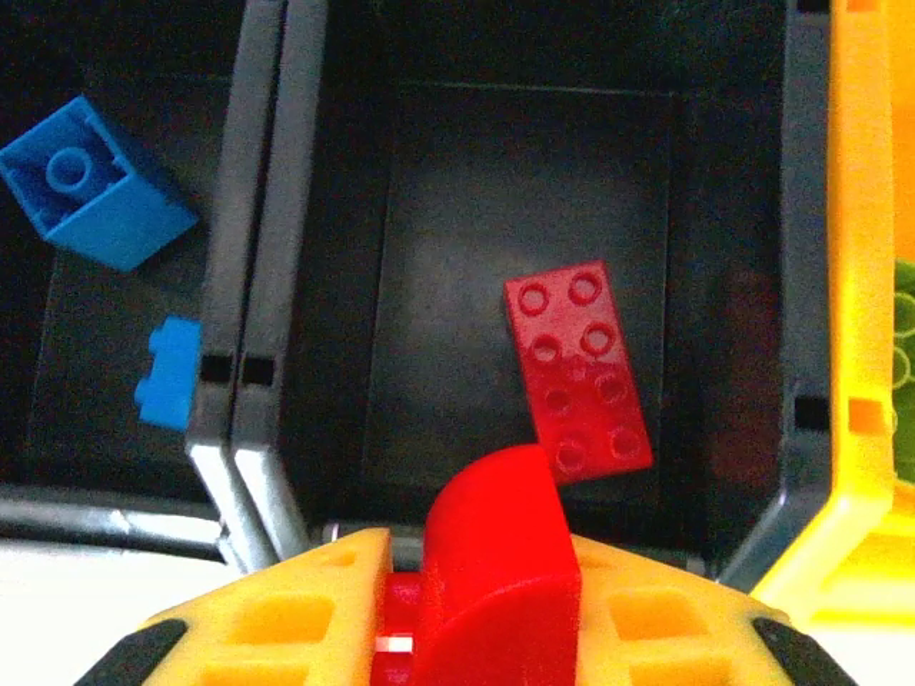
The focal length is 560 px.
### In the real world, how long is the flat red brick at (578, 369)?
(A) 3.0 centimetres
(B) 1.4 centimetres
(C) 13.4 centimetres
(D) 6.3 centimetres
D

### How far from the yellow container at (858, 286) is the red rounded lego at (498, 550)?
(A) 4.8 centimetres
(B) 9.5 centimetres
B

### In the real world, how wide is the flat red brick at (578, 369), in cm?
3.2 centimetres.

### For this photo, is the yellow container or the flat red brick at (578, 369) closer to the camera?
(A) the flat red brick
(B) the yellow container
B

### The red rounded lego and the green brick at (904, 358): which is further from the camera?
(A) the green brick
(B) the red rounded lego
A

